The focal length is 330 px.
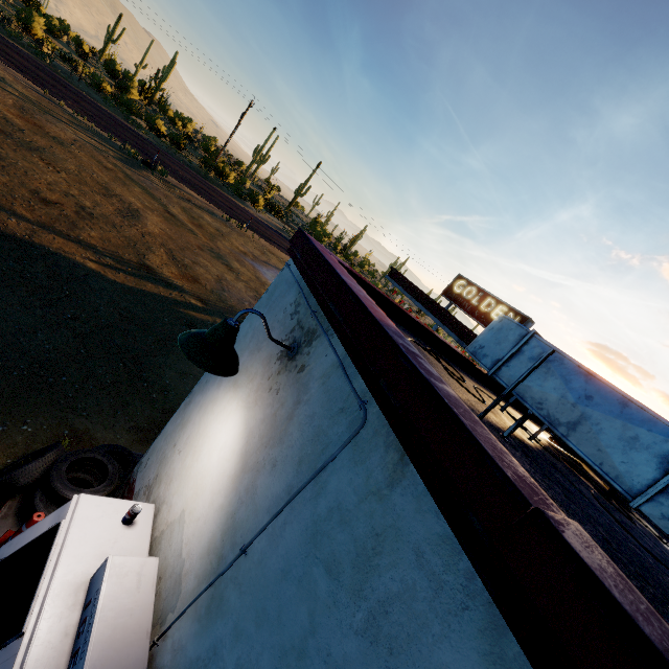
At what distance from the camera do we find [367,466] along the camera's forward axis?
154cm

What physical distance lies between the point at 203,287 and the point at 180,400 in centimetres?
623

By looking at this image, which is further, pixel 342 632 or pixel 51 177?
pixel 51 177

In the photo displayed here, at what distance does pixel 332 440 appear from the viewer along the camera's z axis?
1777 mm

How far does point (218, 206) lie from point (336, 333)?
1005 inches

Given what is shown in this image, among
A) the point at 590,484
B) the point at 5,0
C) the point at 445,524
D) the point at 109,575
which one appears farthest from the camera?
the point at 5,0

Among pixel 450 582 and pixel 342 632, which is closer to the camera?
pixel 450 582

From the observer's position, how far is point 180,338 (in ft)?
7.20

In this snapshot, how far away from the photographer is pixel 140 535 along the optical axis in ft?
9.36

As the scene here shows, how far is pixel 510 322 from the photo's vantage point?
2.46m

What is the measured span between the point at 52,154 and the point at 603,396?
697 inches

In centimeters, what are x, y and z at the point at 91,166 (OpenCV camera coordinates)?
(-1038, -717, 1429)

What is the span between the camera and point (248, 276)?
16.5 m

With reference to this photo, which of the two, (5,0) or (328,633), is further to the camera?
(5,0)

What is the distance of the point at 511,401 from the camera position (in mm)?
3766

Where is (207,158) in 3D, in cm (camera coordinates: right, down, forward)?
(-1293, -1794, 3406)

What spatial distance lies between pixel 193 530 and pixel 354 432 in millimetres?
1664

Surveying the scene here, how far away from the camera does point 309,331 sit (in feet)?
8.05

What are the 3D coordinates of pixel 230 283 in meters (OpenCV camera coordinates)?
(-4.37, -2.13, 14.07)

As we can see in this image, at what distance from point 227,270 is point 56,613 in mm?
14214

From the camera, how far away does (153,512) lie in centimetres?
307

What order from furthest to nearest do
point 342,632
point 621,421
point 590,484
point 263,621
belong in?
point 590,484 → point 621,421 → point 263,621 → point 342,632

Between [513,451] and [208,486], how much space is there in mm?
2271
